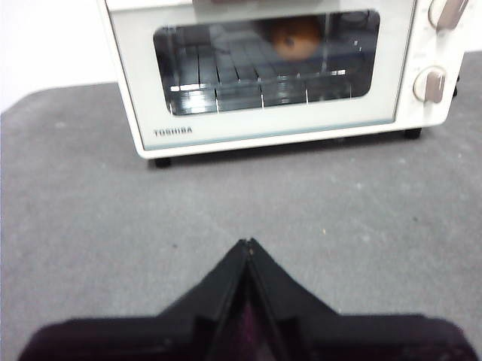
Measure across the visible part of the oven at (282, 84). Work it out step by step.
Actual size ≈ 36.4 cm
Opposite edges: (118, 84), (457, 84)
Size in pixels = 457 - 118 = 339 px
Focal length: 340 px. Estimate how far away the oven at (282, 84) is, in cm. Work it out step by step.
Distance from the camera = focal length × actual size / size in pixels = 340 × 36.4 / 339 = 36.5 cm
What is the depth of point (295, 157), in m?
0.419
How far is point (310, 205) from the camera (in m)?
0.339
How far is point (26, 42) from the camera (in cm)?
67.6
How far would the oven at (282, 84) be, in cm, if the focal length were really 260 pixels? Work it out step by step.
Distance from the camera = focal length × actual size / size in pixels = 260 × 36.4 / 339 = 27.9 cm
